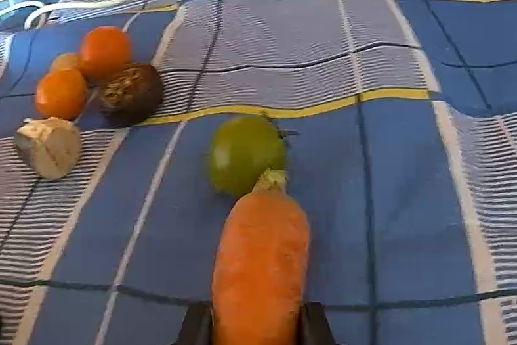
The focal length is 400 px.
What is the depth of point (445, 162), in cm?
15.9
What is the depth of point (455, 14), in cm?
25.1
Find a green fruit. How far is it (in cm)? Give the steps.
Location: (249, 146)
Endpoints: (209, 174), (278, 130)
Span in the image = √((278 - 209)² + (174 - 130)²) = 82 px
Physical span ≈ 3.3 cm
Depth = focal length × physical span / span in the image = 400 × 3.3 / 82 = 16.1 cm
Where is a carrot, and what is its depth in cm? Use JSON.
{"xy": [264, 247], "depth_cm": 11.9}
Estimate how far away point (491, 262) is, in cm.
12.4
